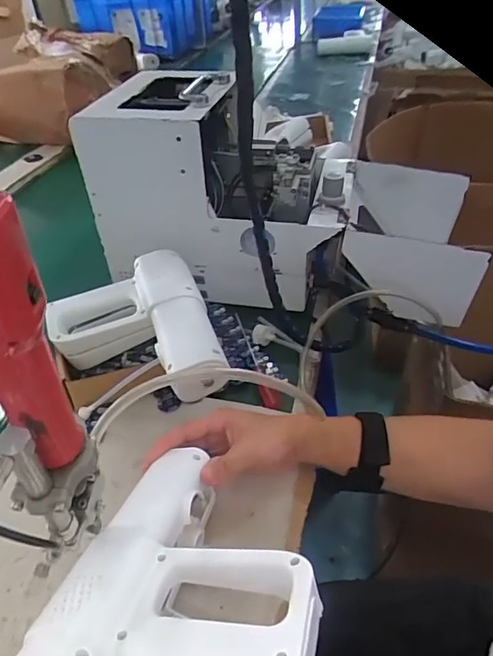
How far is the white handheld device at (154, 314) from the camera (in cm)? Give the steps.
Endpoints: (53, 347), (193, 277)
Physical size ≈ 18.0 cm
Apparent size = √((193 − 53)² + (347 − 277)²) = 157 px
Focal length ≈ 480 px
Depth = focal length × physical size ÷ apparent size = 480 × 18.0 ÷ 157 = 55.0 cm
